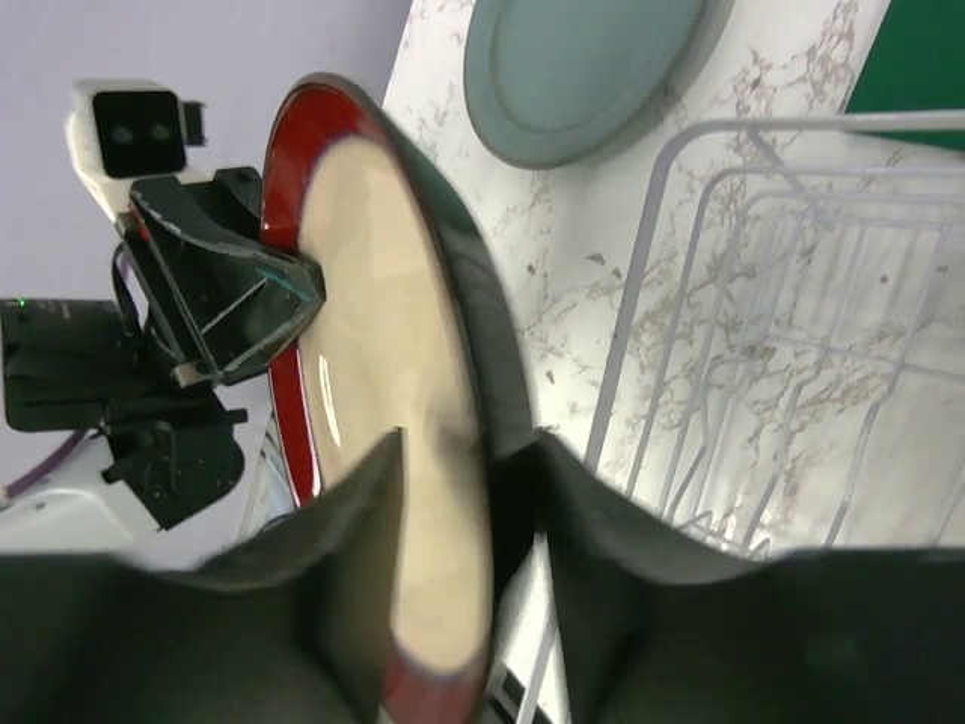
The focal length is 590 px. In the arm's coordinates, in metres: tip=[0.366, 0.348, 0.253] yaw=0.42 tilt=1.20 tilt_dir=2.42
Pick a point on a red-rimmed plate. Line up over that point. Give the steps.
Red-rimmed plate: pixel (410, 347)
Spot straight below the gripper: (796, 445)
Offset right in the image ≈ -0.025 m
Offset up in the image ≈ 0.029 m
Image right, in the arm's axes = (cos(yaw), sin(yaw)) = (cos(0.42), sin(0.42)) = (0.913, 0.408)
Image up, in the arm's axes = (-sin(yaw), cos(yaw)) = (-0.408, 0.913)
Move = offset right · image right + offset up · image up = -0.025 · (0.913, 0.408) + 0.029 · (-0.408, 0.913) = (-0.035, 0.016) m
New position = tip + move = (0.366, 0.348) + (-0.035, 0.016) = (0.331, 0.364) m
Length of the move = √((-0.035)² + 0.016²) = 0.038 m
Lined up before moving (within 0.02 m)? 0.038 ≥ 0.02, so no
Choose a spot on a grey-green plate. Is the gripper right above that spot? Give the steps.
Grey-green plate: pixel (561, 71)
Spot straight below the gripper: (796, 445)
Offset right in the image ≈ -0.139 m
Offset up in the image ≈ 0.280 m
Image right, in the arm's axes = (cos(yaw), sin(yaw)) = (cos(0.42), sin(0.42)) = (0.913, 0.408)
Image up, in the arm's axes = (-sin(yaw), cos(yaw)) = (-0.408, 0.913)
Move = offset right · image right + offset up · image up = -0.139 · (0.913, 0.408) + 0.280 · (-0.408, 0.913) = (-0.241, 0.199) m
New position = tip + move = (0.366, 0.348) + (-0.241, 0.199) = (0.125, 0.547) m
Length of the move = √((-0.241)² + 0.199²) = 0.313 m
Lined up (within 0.02 m)? 0.313 ≥ 0.02, so no
